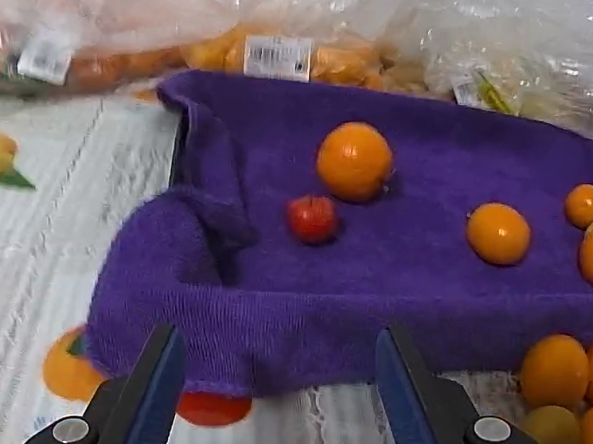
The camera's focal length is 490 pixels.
width of the small red fruit near (x=313, y=217) in scene - 23 mm.
less depth (the purple towel near (x=273, y=314) vs the small red fruit near (x=313, y=217)) - The purple towel.
the orange near (x=353, y=164) camera range - 258 mm.
